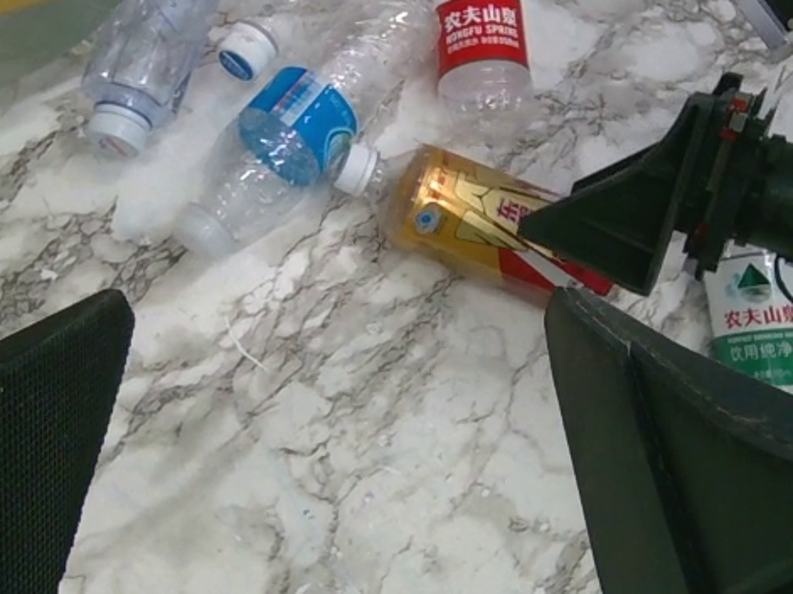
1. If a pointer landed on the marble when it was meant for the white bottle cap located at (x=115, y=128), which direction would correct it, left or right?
Left.
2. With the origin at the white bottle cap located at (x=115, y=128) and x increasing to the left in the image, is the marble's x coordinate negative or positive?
Negative.
